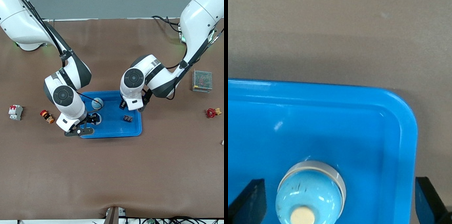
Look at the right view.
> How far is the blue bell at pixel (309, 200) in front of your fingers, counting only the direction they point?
Roughly 44 millimetres.
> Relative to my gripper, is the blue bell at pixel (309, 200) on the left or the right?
Left.
